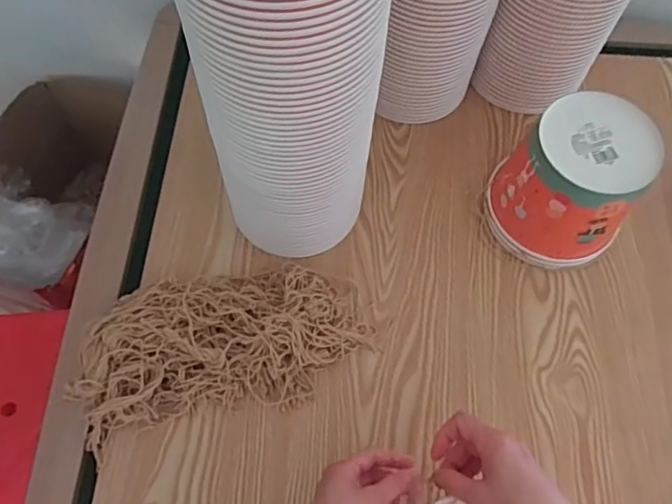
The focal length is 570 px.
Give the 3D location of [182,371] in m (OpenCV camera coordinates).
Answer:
(-0.162, 0.127, 0.600)

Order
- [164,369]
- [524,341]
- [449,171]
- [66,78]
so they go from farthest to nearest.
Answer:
[66,78] > [449,171] > [524,341] > [164,369]

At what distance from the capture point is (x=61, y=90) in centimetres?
109.5

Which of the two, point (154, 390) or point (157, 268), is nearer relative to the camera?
point (154, 390)

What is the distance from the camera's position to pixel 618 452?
618 millimetres

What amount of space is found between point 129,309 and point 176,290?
5.2 centimetres

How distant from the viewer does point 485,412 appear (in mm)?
630

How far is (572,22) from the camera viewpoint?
2.210ft

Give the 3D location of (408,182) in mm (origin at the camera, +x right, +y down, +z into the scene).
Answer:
(96, -92, 749)

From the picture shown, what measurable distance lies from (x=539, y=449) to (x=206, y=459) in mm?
357

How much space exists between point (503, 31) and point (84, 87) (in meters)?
0.83

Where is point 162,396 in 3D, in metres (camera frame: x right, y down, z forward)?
(-0.185, 0.154, 0.607)

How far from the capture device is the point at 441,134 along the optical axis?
0.79 meters

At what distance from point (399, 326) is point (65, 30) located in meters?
0.87

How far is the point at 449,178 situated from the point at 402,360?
0.836ft

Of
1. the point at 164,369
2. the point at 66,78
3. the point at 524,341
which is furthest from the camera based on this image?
the point at 66,78

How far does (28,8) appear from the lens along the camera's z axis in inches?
40.01

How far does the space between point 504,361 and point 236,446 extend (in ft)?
1.03

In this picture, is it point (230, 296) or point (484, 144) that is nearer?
point (230, 296)

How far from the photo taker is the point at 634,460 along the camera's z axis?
24.22 inches

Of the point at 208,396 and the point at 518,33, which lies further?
the point at 518,33

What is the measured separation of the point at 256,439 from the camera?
2.000 ft

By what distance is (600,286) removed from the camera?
2.286ft
